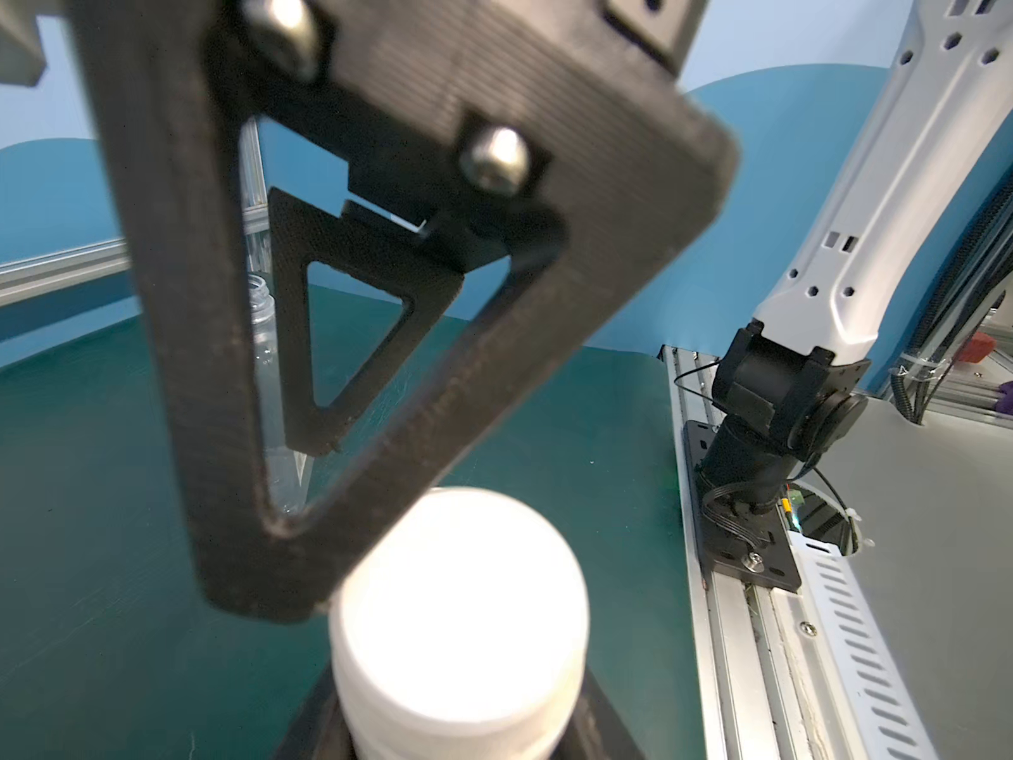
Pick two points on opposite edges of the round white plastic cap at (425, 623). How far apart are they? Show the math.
Actual span ≈ 3.7 cm
Edge pixels: (329, 623), (588, 623)
Span in pixels = 588 - 329 = 259 px
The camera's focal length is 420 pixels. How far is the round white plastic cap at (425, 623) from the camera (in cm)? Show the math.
Distance = focal length · actual span / span in pixels = 420 · 3.7 / 259 = 6.0 cm
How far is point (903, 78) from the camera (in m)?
0.239
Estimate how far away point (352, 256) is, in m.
0.123
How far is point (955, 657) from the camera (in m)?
0.292
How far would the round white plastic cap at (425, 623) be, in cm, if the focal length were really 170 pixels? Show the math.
Distance = focal length · actual span / span in pixels = 170 · 3.7 / 259 = 2.4 cm
